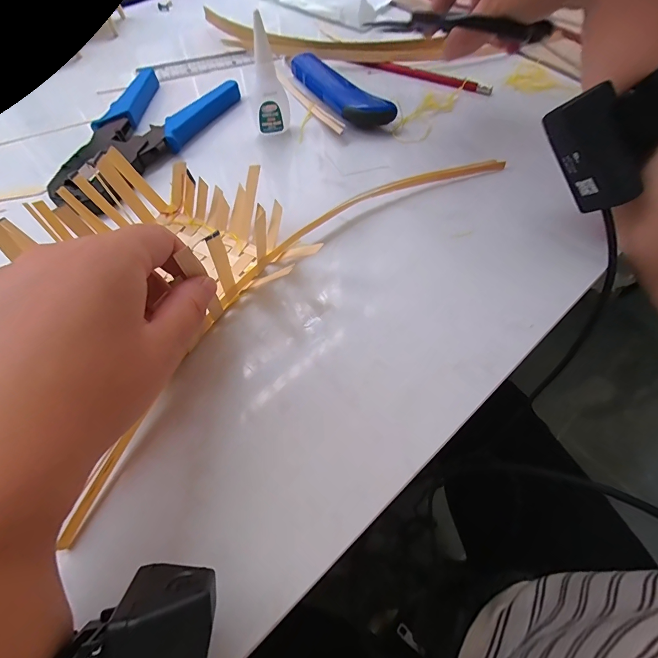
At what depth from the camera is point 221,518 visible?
0.175m

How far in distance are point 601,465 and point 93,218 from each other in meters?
1.294

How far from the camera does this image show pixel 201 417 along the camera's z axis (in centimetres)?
20.0

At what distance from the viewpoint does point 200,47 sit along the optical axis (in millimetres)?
408

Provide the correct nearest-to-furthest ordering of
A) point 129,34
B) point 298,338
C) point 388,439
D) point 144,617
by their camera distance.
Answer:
point 144,617 → point 388,439 → point 298,338 → point 129,34

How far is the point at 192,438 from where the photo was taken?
194 millimetres

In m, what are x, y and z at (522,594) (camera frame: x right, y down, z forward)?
(0.204, 0.280, 0.387)

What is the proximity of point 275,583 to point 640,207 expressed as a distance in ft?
0.972

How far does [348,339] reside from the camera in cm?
22.7

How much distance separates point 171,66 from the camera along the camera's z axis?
0.392 metres

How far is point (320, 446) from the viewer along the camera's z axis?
19.6 cm

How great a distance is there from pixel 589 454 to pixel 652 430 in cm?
17.7

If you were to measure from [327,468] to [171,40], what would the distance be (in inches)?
19.68

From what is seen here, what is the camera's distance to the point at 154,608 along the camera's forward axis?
116 millimetres

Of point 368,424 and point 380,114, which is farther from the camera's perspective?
point 380,114

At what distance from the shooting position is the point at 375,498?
0.598ft

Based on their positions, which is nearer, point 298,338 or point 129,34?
point 298,338

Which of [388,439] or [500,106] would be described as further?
[500,106]

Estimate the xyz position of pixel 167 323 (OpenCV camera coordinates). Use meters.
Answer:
(-0.069, -0.002, 0.157)

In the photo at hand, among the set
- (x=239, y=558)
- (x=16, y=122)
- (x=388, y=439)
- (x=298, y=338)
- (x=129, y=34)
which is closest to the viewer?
(x=239, y=558)

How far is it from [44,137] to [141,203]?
0.553 ft

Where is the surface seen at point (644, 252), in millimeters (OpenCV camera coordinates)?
(207, -50, 241)

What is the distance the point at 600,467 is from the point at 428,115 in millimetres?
1121
